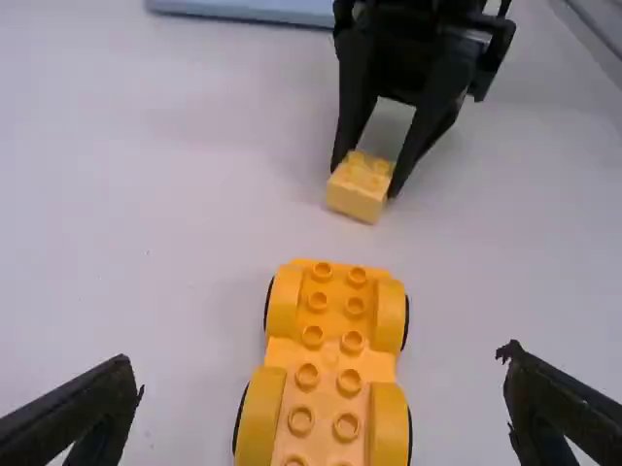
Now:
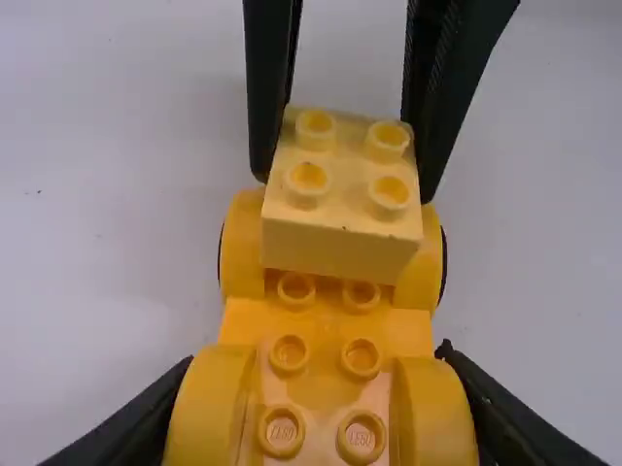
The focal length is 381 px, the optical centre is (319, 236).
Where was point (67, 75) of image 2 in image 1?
[156, 162]
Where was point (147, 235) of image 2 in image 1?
[223, 291]
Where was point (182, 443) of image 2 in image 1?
on the gripper
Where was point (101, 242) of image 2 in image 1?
[193, 295]
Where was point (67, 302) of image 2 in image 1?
[175, 337]
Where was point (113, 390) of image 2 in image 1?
[209, 397]
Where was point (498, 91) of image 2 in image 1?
[480, 177]
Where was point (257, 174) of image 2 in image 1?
moved
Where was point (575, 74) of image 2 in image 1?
[545, 161]
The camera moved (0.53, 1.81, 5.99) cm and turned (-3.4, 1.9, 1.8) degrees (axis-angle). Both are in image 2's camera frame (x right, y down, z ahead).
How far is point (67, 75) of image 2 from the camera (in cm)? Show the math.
Same point in image 1: (156, 162)
Lens distortion: small
With the camera's turn undone = (156, 162) rotated by (3.4, -1.9, -1.8) degrees = (136, 142)
Disparity in x = 136 - 67 = 69 px
Pixels from centre = 136 - 319 = -183 px
Depth = (focal length * move right - pixels from centre * move ahead) / disparity = (381 * 0.53 - (-183) * 5.99) / 69 = (201.93 - (-1096.17)) / 69 = 1298.1 / 69 = 18.8 cm
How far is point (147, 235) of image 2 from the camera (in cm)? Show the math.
Same point in image 1: (223, 291)
Lens distortion: small
With the camera's turn undone = (223, 291) rotated by (3.4, -1.9, -1.8) degrees = (212, 272)
Disparity in x = 212 - 147 = 65 px
Pixels from centre = 212 - 319 = -107 px
Depth = (focal length * move right - pixels from centre * move ahead) / disparity = (381 * 0.53 - (-107) * 5.99) / 65 = (201.93 - (-640.93)) / 65 = 842.86 / 65 = 13.0 cm
